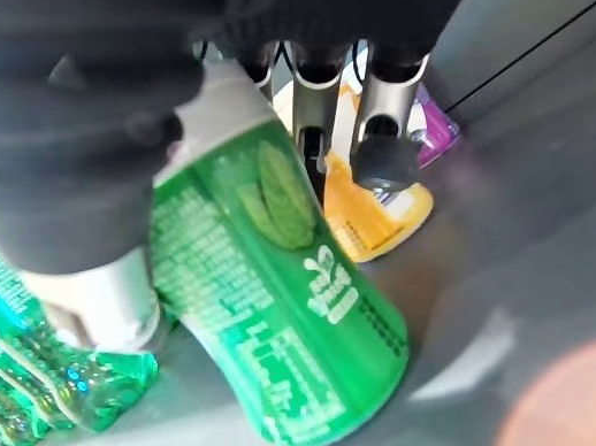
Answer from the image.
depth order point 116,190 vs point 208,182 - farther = point 208,182
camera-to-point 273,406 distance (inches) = 3.8
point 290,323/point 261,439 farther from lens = point 261,439
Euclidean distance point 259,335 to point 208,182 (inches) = 1.6
